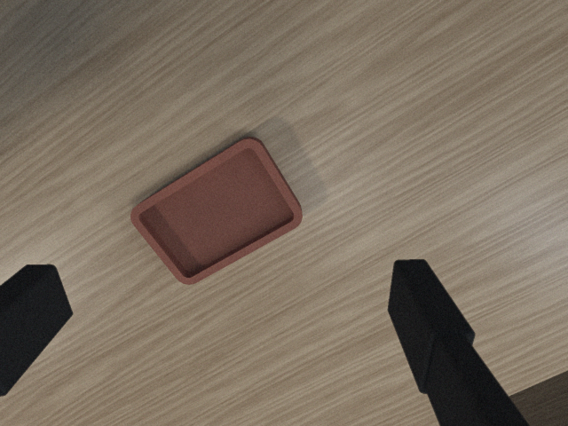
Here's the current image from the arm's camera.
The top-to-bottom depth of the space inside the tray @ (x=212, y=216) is 0.9 centimetres.
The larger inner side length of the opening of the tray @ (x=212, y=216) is 10.1 centimetres.
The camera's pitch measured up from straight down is 19 deg.
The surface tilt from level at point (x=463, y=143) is 0 deg.
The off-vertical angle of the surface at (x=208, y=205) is 90 deg.
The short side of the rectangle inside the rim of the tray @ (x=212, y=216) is 6.3 centimetres.
